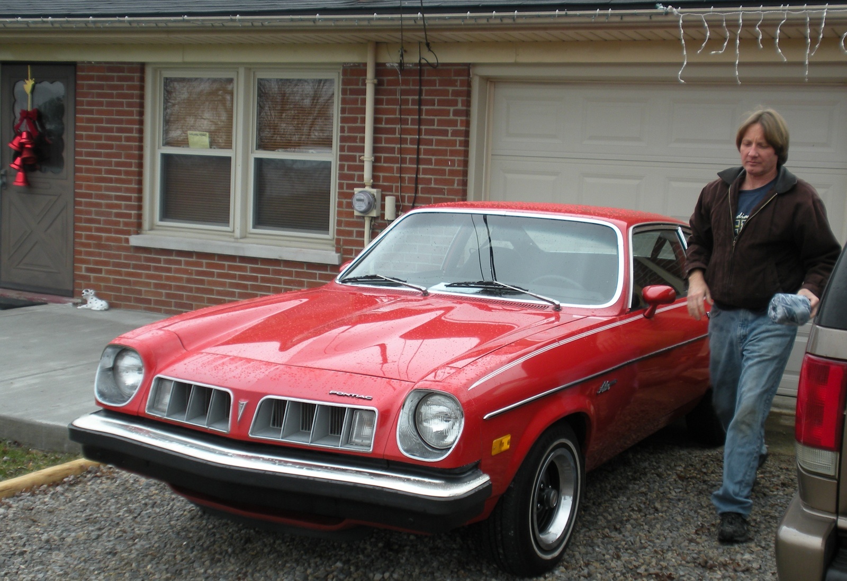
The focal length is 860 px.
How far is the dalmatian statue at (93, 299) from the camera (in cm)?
889.8
